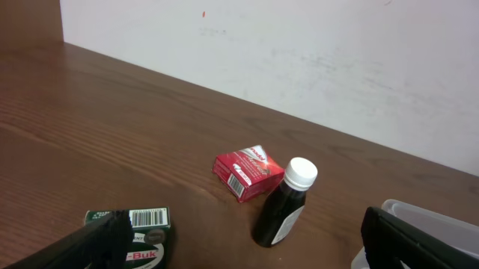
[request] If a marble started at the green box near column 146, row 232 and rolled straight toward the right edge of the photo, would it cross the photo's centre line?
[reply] yes
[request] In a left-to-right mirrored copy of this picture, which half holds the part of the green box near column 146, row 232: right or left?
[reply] right
